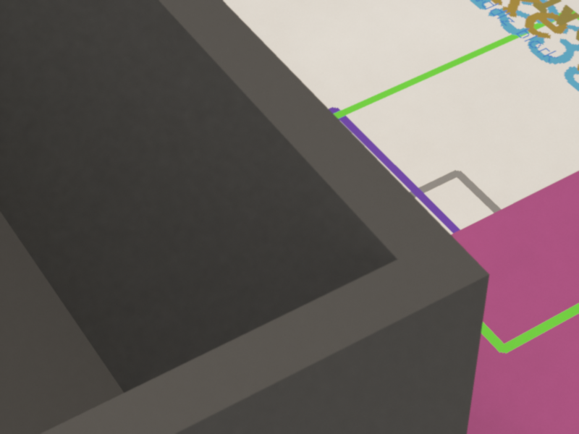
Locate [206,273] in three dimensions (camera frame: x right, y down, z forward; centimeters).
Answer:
(-2.2, 1.5, 38.0)

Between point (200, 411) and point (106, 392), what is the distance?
278 mm

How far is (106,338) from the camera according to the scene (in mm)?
512

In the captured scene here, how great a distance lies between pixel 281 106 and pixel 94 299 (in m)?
0.22

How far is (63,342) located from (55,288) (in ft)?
0.08

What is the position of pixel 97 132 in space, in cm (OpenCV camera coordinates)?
(-5.6, -2.5, 41.7)

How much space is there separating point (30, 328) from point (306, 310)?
0.30 metres

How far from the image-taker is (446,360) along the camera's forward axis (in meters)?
0.28

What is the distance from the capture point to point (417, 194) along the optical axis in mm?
595

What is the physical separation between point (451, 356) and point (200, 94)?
90 millimetres

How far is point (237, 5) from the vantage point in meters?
0.68

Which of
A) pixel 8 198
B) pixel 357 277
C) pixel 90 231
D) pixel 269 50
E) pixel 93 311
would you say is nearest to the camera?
pixel 357 277

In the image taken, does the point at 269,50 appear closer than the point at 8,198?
Yes

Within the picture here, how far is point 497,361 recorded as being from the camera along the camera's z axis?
534 mm

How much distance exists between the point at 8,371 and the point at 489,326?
181mm

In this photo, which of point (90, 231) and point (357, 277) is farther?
point (90, 231)

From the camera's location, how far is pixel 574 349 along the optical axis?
537mm

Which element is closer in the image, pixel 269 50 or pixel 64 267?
pixel 269 50

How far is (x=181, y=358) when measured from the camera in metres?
0.43

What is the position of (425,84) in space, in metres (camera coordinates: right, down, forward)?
(0.061, -0.059, 0.642)

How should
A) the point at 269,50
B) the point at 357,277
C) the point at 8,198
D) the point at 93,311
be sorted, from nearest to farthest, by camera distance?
the point at 357,277 → the point at 269,50 → the point at 93,311 → the point at 8,198

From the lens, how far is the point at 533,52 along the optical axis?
0.66 meters

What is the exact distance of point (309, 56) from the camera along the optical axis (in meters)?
0.66
